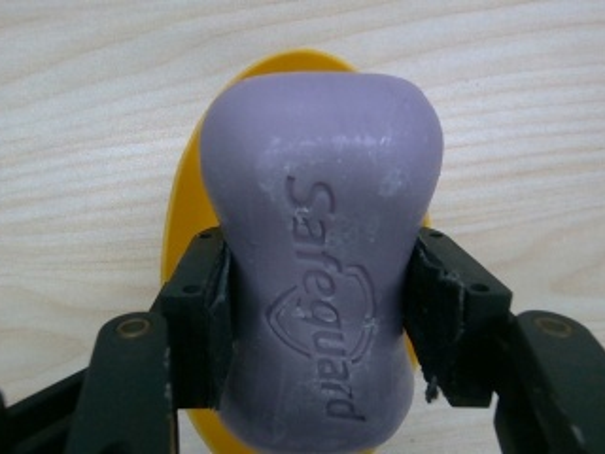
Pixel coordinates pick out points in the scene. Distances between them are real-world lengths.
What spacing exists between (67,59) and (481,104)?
6.94 inches

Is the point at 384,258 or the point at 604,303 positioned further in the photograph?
the point at 604,303

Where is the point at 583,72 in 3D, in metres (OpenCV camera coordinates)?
(0.121, -0.067, 0.182)

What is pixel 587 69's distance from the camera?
18.2cm

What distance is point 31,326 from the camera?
0.164 metres

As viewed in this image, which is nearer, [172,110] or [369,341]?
[369,341]

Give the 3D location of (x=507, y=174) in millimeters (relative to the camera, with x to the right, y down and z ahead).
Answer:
(88, -22, 179)

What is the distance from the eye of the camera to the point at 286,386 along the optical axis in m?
0.084

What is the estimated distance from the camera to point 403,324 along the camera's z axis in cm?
9.4

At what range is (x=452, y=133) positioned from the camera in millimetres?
178

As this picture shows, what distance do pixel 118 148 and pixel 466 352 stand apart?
0.152 meters

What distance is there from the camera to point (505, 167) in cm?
17.9

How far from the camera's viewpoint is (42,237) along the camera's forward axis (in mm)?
165

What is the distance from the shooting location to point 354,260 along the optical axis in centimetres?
7.9

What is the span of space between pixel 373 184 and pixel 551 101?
151 millimetres

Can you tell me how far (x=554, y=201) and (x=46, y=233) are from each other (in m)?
0.216

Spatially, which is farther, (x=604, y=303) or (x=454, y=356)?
(x=604, y=303)

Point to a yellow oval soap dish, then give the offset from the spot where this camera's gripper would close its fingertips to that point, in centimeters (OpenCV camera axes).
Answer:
[190,201], offset (-3.7, -1.5, 0.3)
